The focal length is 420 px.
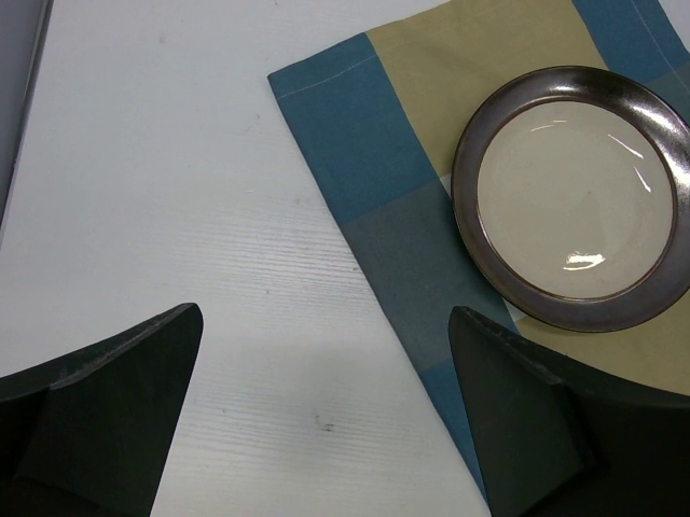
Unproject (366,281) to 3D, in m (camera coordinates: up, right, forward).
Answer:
(-0.014, 0.021, 0.351)

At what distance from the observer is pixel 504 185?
354 millimetres

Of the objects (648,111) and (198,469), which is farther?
(648,111)

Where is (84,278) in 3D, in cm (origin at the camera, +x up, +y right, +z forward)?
(-1.1, -21.0, 34.2)

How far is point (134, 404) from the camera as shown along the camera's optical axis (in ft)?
0.334

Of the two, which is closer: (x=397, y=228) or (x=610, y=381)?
(x=610, y=381)

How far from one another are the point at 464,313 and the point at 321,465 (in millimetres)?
250

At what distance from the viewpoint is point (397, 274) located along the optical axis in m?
0.350

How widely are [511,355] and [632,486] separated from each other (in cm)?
3.7

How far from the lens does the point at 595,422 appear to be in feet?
0.211

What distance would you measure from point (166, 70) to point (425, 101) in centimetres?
22.9

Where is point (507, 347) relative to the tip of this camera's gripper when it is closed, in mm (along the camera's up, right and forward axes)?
(-3, 45, -49)

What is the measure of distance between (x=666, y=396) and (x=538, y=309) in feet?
0.908

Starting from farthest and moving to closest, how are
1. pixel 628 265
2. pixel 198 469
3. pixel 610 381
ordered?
pixel 628 265 > pixel 198 469 > pixel 610 381

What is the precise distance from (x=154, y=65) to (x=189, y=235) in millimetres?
157

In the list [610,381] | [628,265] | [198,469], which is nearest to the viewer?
[610,381]

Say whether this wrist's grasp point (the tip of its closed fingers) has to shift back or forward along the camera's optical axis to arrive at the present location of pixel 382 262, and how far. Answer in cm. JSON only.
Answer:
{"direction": "forward", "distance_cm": 20.2}

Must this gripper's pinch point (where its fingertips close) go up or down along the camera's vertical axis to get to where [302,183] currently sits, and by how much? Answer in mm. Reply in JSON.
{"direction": "up", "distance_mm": 86}

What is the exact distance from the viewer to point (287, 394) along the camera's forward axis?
0.337 metres

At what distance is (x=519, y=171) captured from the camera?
35.7 cm

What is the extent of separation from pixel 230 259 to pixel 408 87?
215 mm

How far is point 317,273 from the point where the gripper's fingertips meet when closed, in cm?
20.1

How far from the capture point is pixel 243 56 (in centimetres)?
37.1

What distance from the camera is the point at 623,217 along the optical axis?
35.6 centimetres

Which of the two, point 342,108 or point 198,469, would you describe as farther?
point 342,108

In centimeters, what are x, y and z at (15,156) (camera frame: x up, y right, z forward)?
(9.4, -28.1, 36.0)

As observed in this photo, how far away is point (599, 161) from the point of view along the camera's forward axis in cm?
36.1
